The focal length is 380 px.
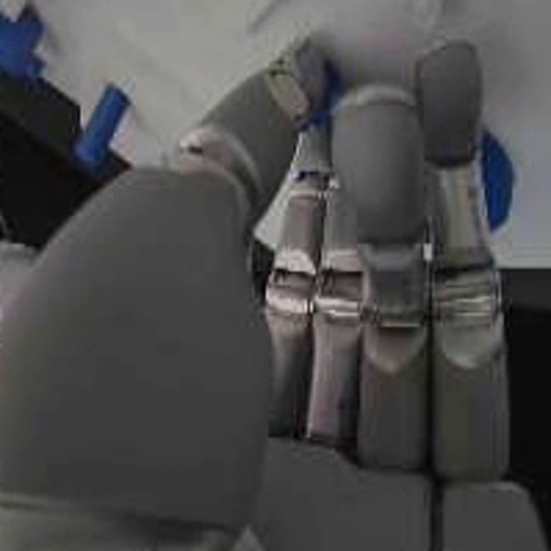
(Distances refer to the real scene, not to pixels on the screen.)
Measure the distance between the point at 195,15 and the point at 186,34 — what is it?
0.014 m

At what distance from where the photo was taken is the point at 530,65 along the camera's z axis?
81 millimetres

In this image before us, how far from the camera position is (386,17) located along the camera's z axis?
91 mm

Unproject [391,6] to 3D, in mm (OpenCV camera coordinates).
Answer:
(33, -56, 87)

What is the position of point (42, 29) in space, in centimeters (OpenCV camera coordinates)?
(-14.1, -11.9, 17.7)

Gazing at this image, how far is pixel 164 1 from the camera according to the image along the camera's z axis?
118 mm

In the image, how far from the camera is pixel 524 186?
0.120 metres

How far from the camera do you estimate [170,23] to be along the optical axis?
128mm

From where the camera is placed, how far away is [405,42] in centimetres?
9.5

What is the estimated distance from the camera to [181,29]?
0.129 meters

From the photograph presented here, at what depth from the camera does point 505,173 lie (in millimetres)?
111

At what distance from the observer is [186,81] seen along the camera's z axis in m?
0.161

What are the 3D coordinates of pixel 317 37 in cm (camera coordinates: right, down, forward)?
(1.4, -6.0, 10.8)
